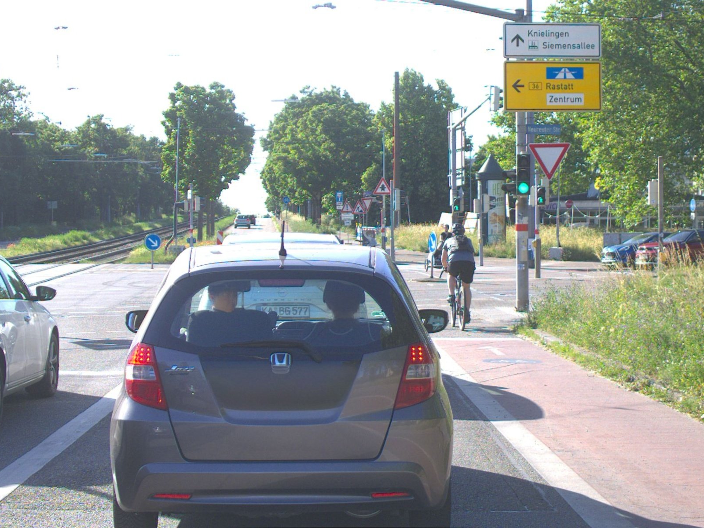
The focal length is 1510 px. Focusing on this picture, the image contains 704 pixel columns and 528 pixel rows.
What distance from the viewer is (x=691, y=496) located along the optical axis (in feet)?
30.0

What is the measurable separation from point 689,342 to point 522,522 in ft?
25.7

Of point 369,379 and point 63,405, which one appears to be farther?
point 63,405

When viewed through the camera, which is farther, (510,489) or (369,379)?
(510,489)

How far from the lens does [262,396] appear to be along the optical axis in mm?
6888

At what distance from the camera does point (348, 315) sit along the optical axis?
6.95m

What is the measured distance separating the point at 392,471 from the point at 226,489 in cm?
76

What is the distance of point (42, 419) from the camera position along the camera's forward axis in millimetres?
12833

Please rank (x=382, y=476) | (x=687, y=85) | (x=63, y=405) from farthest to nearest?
(x=687, y=85)
(x=63, y=405)
(x=382, y=476)

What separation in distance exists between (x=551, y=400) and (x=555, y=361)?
4276 millimetres

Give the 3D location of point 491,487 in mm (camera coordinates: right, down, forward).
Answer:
(871, 1387, 9412)

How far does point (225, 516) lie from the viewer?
6.79 m

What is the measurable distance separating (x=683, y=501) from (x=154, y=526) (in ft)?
11.3

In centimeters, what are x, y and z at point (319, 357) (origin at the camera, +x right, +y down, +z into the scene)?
(-18, 52, 839)

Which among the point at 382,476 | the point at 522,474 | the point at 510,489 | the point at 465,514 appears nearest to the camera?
the point at 382,476

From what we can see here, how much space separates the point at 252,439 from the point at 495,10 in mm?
23679

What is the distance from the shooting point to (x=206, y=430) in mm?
6886

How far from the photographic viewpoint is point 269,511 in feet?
22.5

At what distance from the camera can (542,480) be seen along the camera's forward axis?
384 inches

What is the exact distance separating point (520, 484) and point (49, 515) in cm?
296

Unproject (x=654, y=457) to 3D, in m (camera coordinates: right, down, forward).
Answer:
(2.17, 1.38, 10.85)

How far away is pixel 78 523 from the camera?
8.10m

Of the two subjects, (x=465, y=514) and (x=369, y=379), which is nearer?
(x=369, y=379)
